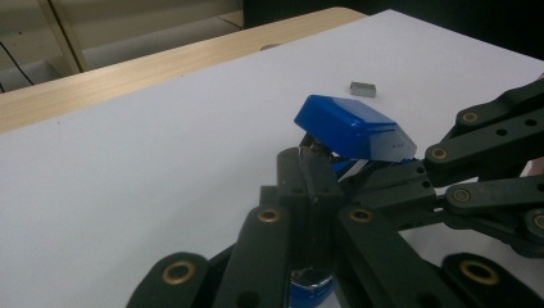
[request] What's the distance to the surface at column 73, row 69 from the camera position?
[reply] Close to 116.4 centimeters.
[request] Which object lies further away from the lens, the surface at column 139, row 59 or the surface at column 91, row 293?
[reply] Probably the surface at column 139, row 59.
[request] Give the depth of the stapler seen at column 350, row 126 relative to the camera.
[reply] Looks like 8.9 centimeters.
